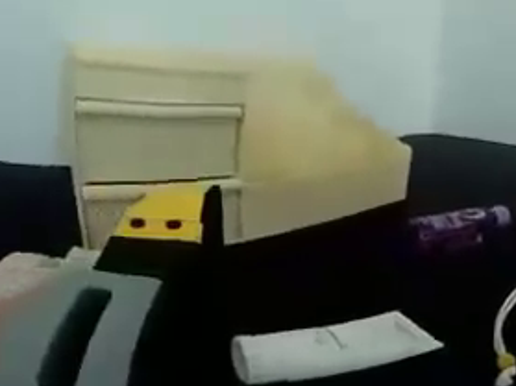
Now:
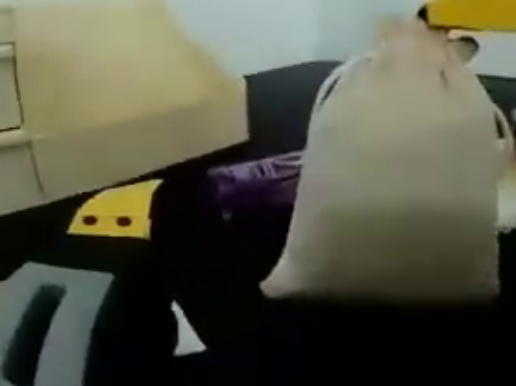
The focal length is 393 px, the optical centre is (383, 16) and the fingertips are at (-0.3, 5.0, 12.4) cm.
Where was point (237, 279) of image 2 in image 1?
[453, 303]
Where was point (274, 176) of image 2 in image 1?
[459, 226]
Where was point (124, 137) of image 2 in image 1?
[319, 190]
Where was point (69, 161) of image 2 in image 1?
[266, 207]
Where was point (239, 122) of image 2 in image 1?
[403, 183]
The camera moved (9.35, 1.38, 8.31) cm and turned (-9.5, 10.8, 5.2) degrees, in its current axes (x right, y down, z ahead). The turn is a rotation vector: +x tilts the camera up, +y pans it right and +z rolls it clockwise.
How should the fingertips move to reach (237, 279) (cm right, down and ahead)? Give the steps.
In image 1: (453, 303)
Lens distortion: too large to triangulate
Estimated depth ≈ 16.2 cm
Right of the camera ≈ -7.7 cm
Down from the camera ≈ 13.9 cm
From the fingertips = (right, down, depth) - fingertips = (-7.7, 13.9, 16.2) - (-0.3, 5.0, 12.4) = (-7.4, 8.9, 3.8) cm
Between the fingers? no
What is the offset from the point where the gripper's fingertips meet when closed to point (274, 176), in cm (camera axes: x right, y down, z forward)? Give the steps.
In image 1: (459, 226)
Lens distortion: too large to triangulate
Estimated depth ≈ 23.8 cm
Right of the camera ≈ -7.2 cm
Down from the camera ≈ 10.6 cm
From the fingertips = (right, down, depth) - fingertips = (-7.2, 10.6, 23.8) - (-0.3, 5.0, 12.4) = (-6.9, 5.6, 11.4) cm
Between the fingers? no
